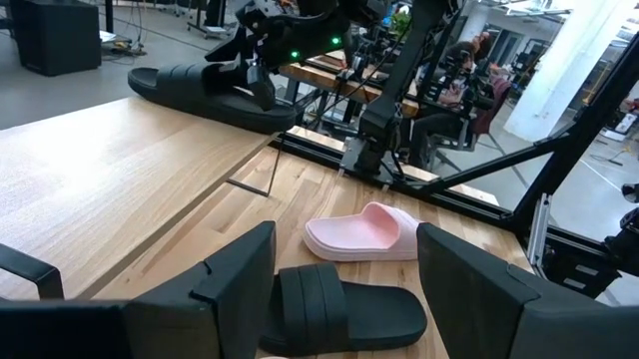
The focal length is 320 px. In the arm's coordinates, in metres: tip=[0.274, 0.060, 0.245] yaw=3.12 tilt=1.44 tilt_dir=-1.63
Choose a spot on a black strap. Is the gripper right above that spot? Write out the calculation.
Black strap: at (314, 300)
Where the gripper would land: below the image
Gap right in the image ≈ 0.036 m
Gap up in the image ≈ 0.160 m
Image right, in the arm's axes = (cos(yaw), sin(yaw)) = (cos(3.12), sin(3.12)) = (-1.000, 0.022)
Image up, in the arm's axes = (-sin(yaw), cos(yaw)) = (-0.022, -1.000)
Move = gap right × image right + gap up × image up = 0.036 × (-1.000, 0.022) + 0.160 × (-0.022, -1.000) = (-0.040, -0.159) m
New position = tip + move = (0.274, 0.060) + (-0.040, -0.159) = (0.234, -0.099) m
Distance to move = √((-0.040)² + (-0.159)²) = 0.164 m
Lined up (within 0.02 m)? 0.164 ≥ 0.02, so no
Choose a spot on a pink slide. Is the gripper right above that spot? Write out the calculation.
Pink slide: at (369, 235)
Where the gripper would land: below the image
Gap right in the image ≈ 0.134 m
Gap up in the image ≈ 0.341 m
Image right, in the arm's axes = (cos(yaw), sin(yaw)) = (cos(3.12), sin(3.12)) = (-1.000, 0.022)
Image up, in the arm's axes = (-sin(yaw), cos(yaw)) = (-0.022, -1.000)
Move = gap right × image right + gap up × image up = 0.134 × (-1.000, 0.022) + 0.341 × (-0.022, -1.000) = (-0.142, -0.338) m
New position = tip + move = (0.274, 0.060) + (-0.142, -0.338) = (0.132, -0.278) m
Distance to move = √((-0.142)² + (-0.338)²) = 0.367 m
Lined up (within 0.02 m)? 0.367 ≥ 0.02, so no
